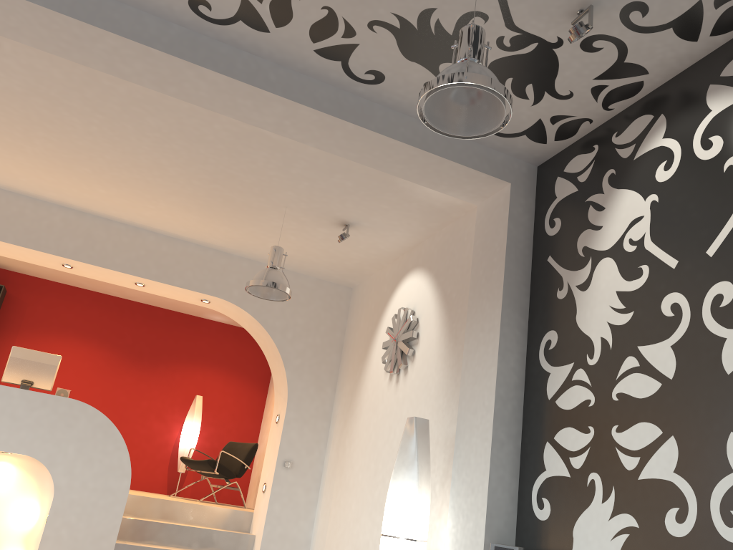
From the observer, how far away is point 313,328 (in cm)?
687

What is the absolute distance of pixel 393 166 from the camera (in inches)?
165

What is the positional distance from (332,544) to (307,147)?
11.7ft

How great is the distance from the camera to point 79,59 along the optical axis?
358 cm

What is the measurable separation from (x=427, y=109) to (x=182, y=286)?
443 cm

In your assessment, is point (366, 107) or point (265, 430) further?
point (265, 430)

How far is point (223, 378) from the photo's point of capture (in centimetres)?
932

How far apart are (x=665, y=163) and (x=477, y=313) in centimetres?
144

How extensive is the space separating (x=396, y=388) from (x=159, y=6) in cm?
341

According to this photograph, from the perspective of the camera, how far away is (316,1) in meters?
3.18

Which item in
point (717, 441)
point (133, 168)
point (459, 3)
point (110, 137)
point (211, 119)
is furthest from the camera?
point (133, 168)

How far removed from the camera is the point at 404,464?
3966mm

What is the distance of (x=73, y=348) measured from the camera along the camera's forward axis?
8.62 meters

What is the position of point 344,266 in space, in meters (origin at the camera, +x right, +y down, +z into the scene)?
(-0.23, -0.09, 6.59)

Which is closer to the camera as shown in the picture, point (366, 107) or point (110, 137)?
point (366, 107)

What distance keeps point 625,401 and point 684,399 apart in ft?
1.10

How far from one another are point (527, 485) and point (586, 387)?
675 mm

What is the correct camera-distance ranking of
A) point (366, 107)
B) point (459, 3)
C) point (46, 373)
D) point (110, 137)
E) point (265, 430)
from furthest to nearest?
point (265, 430)
point (46, 373)
point (110, 137)
point (366, 107)
point (459, 3)

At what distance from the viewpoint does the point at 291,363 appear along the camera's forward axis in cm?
667

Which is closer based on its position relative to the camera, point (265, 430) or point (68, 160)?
point (68, 160)

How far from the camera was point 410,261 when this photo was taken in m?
5.87

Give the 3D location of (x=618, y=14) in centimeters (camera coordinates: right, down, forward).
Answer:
(119, -122, 298)

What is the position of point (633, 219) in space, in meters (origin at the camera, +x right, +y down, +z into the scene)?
(1.39, -0.29, 3.31)
